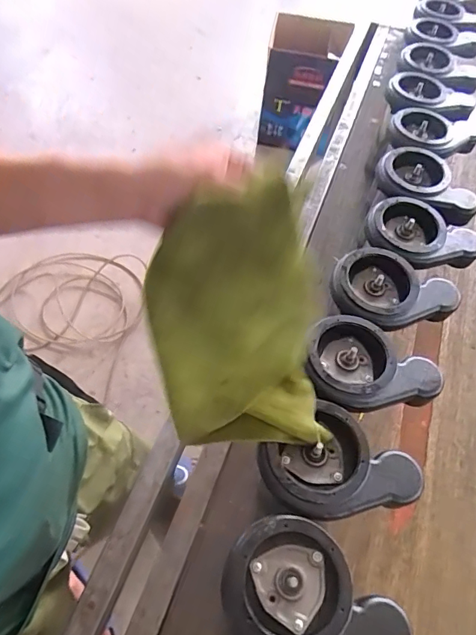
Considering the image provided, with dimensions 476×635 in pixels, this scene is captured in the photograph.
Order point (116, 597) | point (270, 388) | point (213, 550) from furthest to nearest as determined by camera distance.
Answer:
point (116, 597)
point (213, 550)
point (270, 388)

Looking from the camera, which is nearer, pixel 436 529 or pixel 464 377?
pixel 436 529

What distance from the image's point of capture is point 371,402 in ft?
1.65

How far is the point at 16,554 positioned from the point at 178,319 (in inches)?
10.18

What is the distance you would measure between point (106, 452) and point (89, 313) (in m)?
1.29

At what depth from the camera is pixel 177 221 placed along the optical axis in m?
0.36

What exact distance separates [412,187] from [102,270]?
136.6cm

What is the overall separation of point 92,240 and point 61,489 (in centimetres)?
149.7

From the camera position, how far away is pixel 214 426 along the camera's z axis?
0.48 meters

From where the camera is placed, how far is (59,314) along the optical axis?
1.66 m

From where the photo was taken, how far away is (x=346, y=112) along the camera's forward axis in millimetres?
1474

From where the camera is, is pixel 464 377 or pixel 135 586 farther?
pixel 135 586

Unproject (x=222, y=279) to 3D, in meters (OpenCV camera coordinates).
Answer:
(-0.013, -0.034, 0.390)

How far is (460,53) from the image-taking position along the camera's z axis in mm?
1030

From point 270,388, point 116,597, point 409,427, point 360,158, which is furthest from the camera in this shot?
point 116,597

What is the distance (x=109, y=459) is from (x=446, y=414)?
1.718ft

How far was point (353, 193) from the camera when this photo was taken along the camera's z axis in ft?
3.10

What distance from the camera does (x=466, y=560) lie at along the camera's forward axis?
1.918 ft

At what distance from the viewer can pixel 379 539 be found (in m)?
0.59

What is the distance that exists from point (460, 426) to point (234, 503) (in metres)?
0.38

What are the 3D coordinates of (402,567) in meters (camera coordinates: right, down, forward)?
(0.217, 0.330, 0.576)

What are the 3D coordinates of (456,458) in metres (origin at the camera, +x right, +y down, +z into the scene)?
(0.332, 0.215, 0.666)
